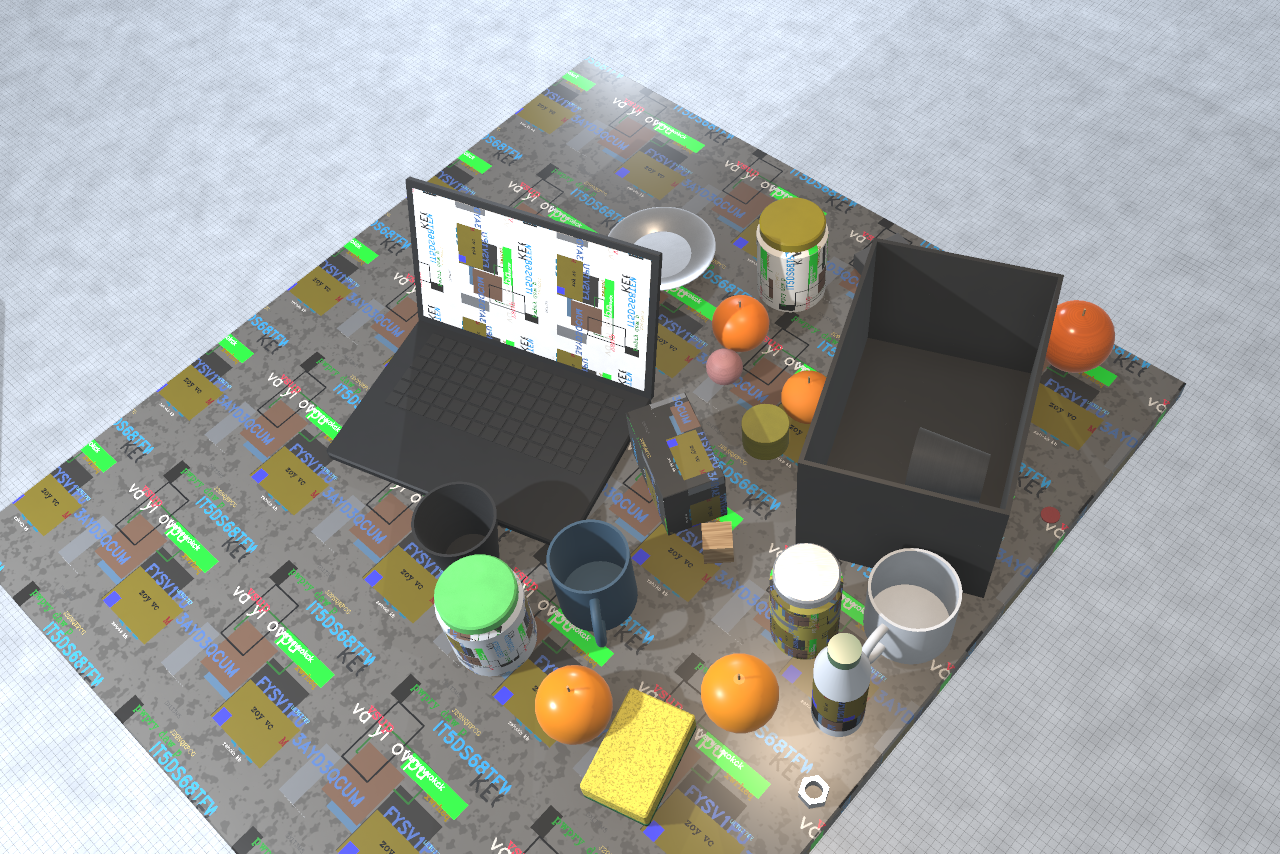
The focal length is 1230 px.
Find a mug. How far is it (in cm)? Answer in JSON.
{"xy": [590, 568], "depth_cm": 132.4}
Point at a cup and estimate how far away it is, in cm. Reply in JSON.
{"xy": [947, 466], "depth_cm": 128.0}
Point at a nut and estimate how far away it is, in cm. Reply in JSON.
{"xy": [817, 783], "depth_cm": 116.7}
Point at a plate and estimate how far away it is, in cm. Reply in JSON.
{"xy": [671, 238], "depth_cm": 158.1}
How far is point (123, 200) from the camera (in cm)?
261.8
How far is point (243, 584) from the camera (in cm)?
135.6
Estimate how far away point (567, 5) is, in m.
2.852
